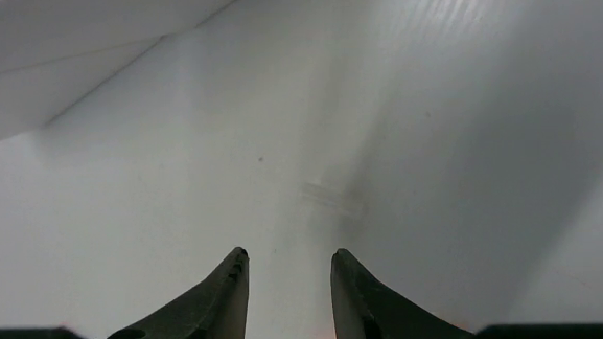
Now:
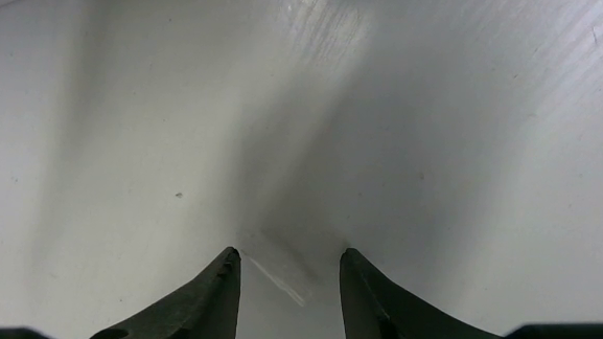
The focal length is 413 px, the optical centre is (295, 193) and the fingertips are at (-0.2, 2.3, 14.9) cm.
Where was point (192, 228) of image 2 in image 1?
[272, 183]
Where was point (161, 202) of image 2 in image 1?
[249, 166]
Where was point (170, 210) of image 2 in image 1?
[255, 172]
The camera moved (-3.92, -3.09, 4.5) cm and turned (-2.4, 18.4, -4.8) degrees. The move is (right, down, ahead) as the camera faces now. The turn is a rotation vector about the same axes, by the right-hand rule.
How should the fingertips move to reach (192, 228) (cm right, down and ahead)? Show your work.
Same point in image 1: (272, 183)
Lens distortion: small
Corrected for the turn = (272, 183) rotated by (2.4, -18.4, 4.8) degrees = (133, 156)
Shift in y = 156 − 228 = -72 px
Pixels from centre = 156 − 193 = -37 px
Depth = (focal length × move down − pixels from centre × move ahead) / shift = (413 × (-3.09) − (-37) × 4.5) / (-72) = (-1276.17 − (-166.5)) / (-72) = -1109.67 / (-72) = 15.4 cm
Right of the camera = (x − centre x) × depth / focal length = (192 − 295) × 15.4 / 413 = -3.8 cm
Down from the camera = (y − centre y) × depth / focal length = (228 − 193) × 15.4 / 413 = 1.3 cm
From the fingertips = (right, down, depth) − fingertips = (-3.8, 1.3, 15.4) − (-0.2, 2.3, 14.9) = (-3.6, -1.0, 0.5) cm
If I closed now, would that point be between the fingertips? maybe
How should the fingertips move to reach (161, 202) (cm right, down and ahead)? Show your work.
Same point in image 1: (249, 166)
Lens distortion: small
Corrected for the turn = (249, 166) rotated by (2.4, -18.4, 4.8) degrees = (108, 135)
Shift in y = 135 − 202 = -67 px
Pixels from centre = 135 − 193 = -58 px
Depth = (focal length × move down − pixels from centre × move ahead) / shift = (413 × (-3.09) − (-58) × 4.5) / (-67) = (-1276.17 − (-261)) / (-67) = -1015.17 / (-67) = 15.2 cm
Right of the camera = (x − centre x) × depth / focal length = (161 − 295) × 15.2 / 413 = -4.9 cm
Down from the camera = (y − centre y) × depth / focal length = (202 − 193) × 15.2 / 413 = 0.3 cm
From the fingertips = (right, down, depth) − fingertips = (-4.9, 0.3, 15.2) − (-0.2, 2.3, 14.9) = (-4.7, -2.0, 0.3) cm
If I closed now, would that point be between the fingertips? no
